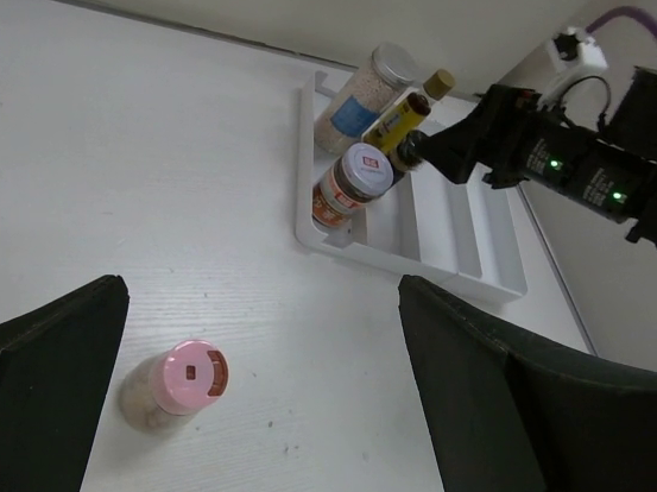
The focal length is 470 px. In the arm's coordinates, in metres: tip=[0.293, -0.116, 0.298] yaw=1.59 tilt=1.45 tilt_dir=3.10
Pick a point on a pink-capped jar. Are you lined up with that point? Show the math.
Pink-capped jar: pixel (175, 384)
Going straight down, the gripper lands at: (111, 420)
Offset right in the picture ≈ 0.022 m
Offset up in the picture ≈ 0.009 m
Picture right, in the arm's axes = (cos(yaw), sin(yaw)) = (cos(1.59), sin(1.59)) = (-0.019, 1.000)
Picture up, in the arm's axes = (-sin(yaw), cos(yaw)) = (-1.000, -0.019)
Move = offset right × picture right + offset up × picture up = 0.022 × (-0.019, 1.000) + 0.009 × (-1.000, -0.019) = (-0.009, 0.022) m
New position = tip + move = (0.293, -0.116) + (-0.009, 0.022) = (0.284, -0.094) m
Length of the move = √((-0.009)² + 0.022²) = 0.024 m
Lined up (within 0.02 m)? 0.024 ≥ 0.02, so no
